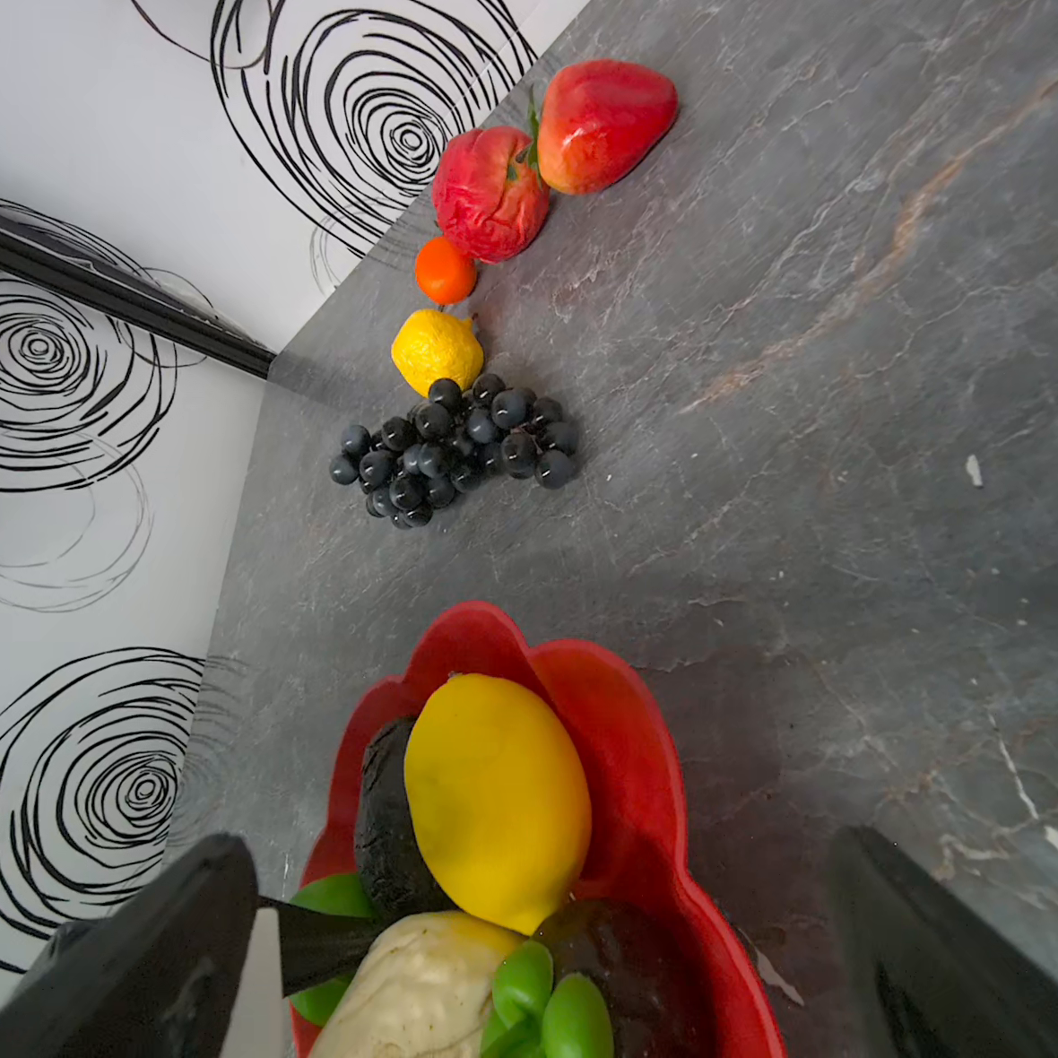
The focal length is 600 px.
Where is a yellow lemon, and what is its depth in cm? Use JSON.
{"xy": [499, 802], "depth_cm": 20.6}
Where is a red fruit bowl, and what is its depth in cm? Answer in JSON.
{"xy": [589, 686], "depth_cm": 20.9}
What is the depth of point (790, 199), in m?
0.25
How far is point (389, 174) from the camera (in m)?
0.62
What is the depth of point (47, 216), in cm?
71.9
